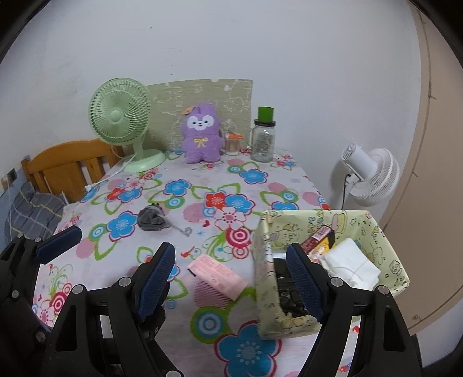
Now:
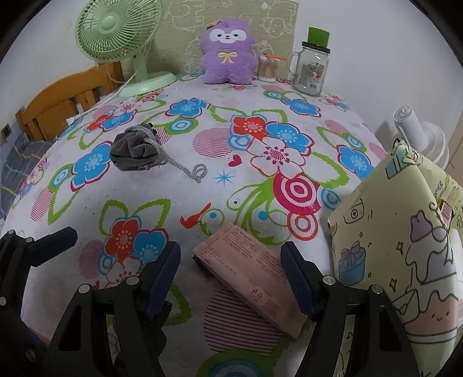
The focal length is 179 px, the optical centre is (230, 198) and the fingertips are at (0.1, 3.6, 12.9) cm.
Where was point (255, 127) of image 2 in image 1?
[219, 200]
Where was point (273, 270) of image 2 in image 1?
[222, 271]
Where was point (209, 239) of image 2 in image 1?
[194, 261]
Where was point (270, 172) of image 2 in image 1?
[225, 228]
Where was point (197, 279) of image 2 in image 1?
[190, 277]
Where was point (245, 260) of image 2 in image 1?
[210, 268]
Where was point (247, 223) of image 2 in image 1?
[212, 253]
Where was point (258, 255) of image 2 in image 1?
[215, 265]
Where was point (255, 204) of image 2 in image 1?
[216, 244]
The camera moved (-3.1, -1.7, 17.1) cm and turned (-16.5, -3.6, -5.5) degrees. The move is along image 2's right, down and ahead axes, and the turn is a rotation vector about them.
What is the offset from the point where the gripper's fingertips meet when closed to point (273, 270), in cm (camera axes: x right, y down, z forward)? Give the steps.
Same point in image 1: (222, 271)
Lens distortion: too large to triangulate
Depth by eye ≈ 11.4 cm
Right of the camera ≈ 3.0 cm
Down from the camera ≈ 4.9 cm
From the fingertips = (right, down, depth) − fingertips = (3.0, 4.9, 11.4) − (0.1, 3.6, 12.9) = (2.9, 1.3, -1.5) cm
If I closed now, would that point be between the fingertips? maybe
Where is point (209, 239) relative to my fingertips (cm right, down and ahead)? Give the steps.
Same point in image 1: (194, 261)
Lens distortion: too large to triangulate
Depth by eye ≈ 12.7 cm
Right of the camera = (x − centre x) × depth / focal length = (209 − 230) × 12.7 / 179 = -1.5 cm
Down from the camera = (y − centre y) × depth / focal length = (239 − 198) × 12.7 / 179 = 2.9 cm
From the fingertips = (right, down, depth) − fingertips = (-1.5, 2.9, 12.7) − (0.1, 3.6, 12.9) = (-1.6, -0.7, -0.2) cm
If I closed now, would that point be between the fingertips? yes
